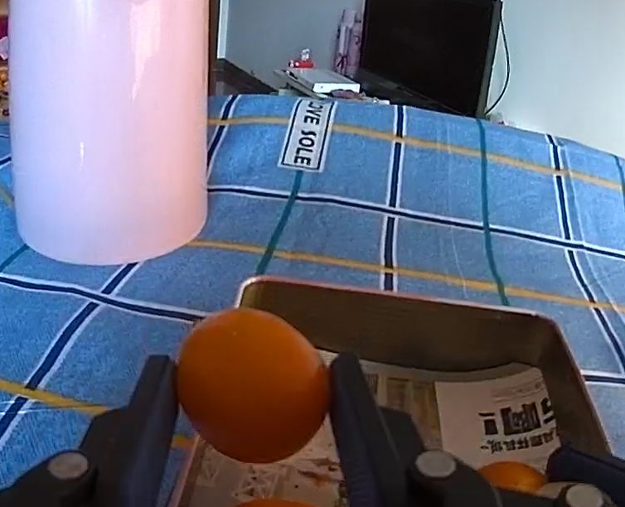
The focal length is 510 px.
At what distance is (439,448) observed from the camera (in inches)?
8.06

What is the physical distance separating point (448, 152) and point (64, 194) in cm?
30.9

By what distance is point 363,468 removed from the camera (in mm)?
86

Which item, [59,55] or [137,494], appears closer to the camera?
[137,494]

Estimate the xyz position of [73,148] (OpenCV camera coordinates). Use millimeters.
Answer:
(-133, -59, 256)

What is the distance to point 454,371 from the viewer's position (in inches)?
9.56

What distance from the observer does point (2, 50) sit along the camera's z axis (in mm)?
2533

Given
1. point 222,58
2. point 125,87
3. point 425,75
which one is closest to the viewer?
point 125,87

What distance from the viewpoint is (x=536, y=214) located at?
0.40m

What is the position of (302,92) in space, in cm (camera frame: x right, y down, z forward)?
(-3.3, -71.9, 218.9)

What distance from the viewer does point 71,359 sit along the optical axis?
0.21 metres

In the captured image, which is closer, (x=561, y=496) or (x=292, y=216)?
(x=561, y=496)

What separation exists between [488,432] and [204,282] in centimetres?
17.5

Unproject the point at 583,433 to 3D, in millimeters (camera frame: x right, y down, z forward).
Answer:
(110, 72, 173)

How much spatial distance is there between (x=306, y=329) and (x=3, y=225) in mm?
220

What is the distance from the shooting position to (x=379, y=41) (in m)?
2.00

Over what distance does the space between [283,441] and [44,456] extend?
116 mm

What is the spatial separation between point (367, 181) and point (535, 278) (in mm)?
153

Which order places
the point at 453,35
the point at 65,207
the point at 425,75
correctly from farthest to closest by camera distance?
the point at 425,75 > the point at 453,35 > the point at 65,207

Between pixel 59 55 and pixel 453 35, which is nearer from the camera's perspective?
pixel 59 55

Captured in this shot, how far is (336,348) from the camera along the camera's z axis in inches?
9.54

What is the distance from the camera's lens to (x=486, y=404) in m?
0.23
